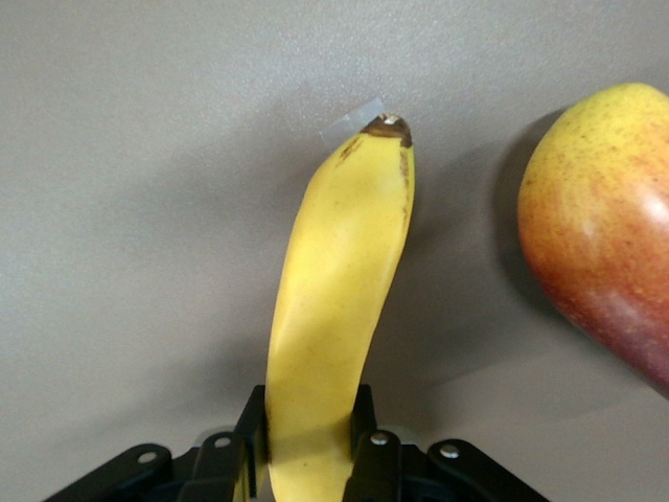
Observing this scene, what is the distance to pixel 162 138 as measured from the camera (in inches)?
5.53

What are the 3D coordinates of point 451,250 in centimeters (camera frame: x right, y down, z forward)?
(4.2, -0.2, 15.0)

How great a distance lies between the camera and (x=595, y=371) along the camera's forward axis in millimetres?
163

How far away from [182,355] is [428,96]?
135 millimetres

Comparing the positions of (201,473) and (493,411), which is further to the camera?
(493,411)

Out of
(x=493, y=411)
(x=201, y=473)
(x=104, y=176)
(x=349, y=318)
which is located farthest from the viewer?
(x=493, y=411)

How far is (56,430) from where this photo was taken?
176 mm

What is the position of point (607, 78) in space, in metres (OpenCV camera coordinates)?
(0.089, -0.058, 0.132)

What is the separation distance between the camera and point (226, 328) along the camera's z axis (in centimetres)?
16.0

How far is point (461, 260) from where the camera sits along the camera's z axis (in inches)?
5.93

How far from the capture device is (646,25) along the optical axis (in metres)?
0.128

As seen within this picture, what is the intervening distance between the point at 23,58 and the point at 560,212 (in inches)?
6.91

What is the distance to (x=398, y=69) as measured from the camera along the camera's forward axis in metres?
0.133

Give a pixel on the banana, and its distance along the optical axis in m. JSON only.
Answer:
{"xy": [339, 271], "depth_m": 0.117}

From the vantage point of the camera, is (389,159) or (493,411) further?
(493,411)

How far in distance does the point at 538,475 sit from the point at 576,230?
12.9 centimetres

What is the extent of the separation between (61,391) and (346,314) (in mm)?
136

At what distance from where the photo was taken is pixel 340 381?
12.8cm
